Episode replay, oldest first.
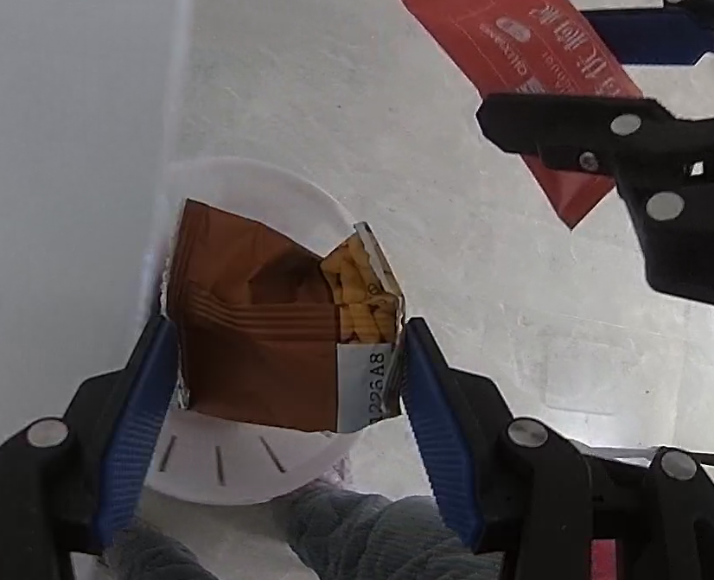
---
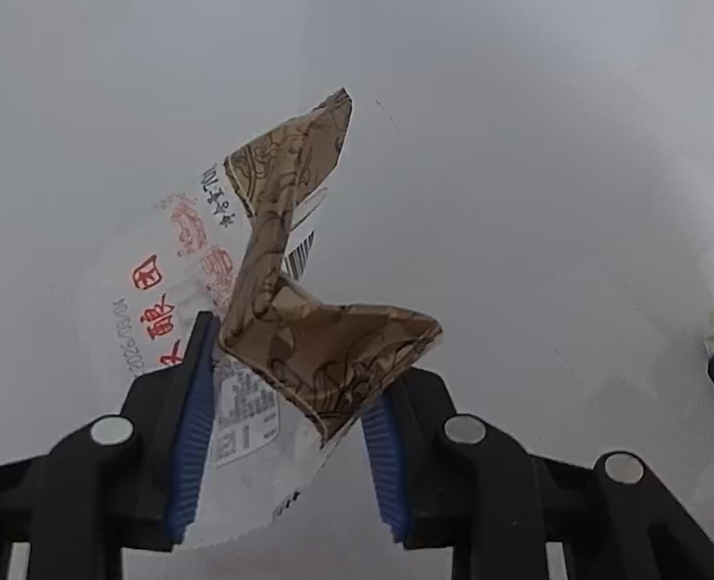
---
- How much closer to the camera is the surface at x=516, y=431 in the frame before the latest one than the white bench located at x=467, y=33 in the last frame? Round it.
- 7 inches
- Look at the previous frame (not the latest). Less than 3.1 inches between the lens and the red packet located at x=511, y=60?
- no
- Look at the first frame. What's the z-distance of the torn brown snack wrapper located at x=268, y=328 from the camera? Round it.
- 5 inches
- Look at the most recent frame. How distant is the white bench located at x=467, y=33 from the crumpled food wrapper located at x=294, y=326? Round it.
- 9 inches
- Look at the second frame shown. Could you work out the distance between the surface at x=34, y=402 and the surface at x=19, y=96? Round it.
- 6 inches
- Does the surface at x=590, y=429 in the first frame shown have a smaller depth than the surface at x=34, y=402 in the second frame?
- no
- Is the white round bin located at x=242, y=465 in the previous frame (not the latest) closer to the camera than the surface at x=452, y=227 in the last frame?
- no
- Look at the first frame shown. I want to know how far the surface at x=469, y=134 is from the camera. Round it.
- 42 inches
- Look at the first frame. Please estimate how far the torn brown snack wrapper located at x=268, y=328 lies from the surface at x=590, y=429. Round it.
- 44 inches
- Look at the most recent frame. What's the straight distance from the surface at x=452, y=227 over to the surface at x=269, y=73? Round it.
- 5 inches
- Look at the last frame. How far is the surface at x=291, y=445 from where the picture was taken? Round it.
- 4 inches
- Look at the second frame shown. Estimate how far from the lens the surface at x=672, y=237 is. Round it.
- 9 inches
